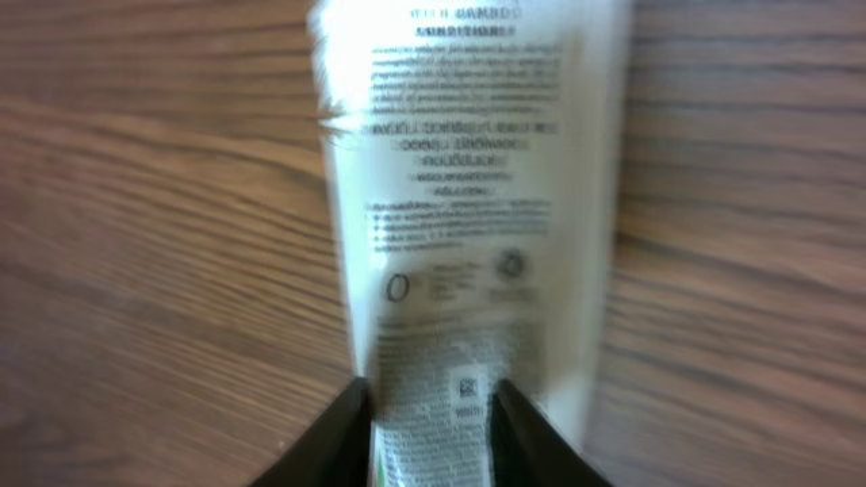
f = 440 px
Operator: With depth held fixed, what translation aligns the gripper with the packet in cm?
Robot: Move the gripper 0.8 cm right and 6.3 cm up.
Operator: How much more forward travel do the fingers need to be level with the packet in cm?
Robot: Still 1.7 cm.
